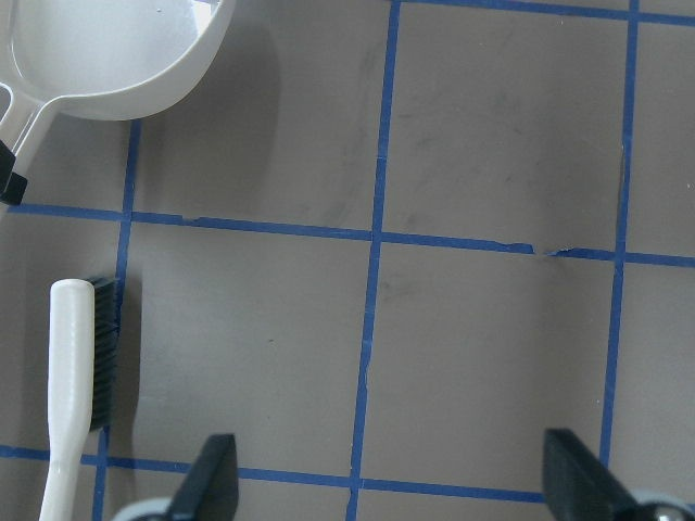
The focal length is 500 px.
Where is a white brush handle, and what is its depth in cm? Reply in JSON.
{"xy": [71, 342], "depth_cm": 43.4}
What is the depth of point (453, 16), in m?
0.497
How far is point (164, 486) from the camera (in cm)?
48.4
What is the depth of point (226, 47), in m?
0.496
